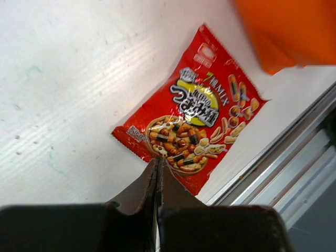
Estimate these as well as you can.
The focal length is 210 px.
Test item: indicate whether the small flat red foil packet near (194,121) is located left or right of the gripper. right
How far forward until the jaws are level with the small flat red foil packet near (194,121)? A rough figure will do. 7 cm
